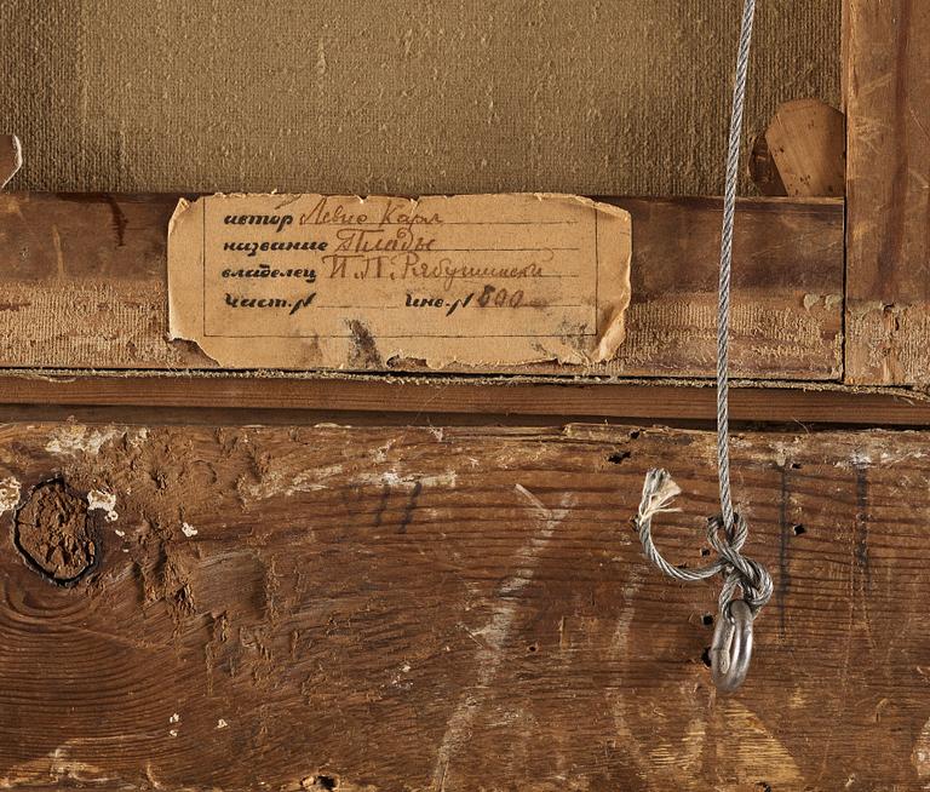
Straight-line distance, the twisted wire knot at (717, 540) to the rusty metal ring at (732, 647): 23 millimeters.
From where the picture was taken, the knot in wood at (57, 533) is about 346 millimeters away.
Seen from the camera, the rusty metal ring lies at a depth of 325 millimeters.
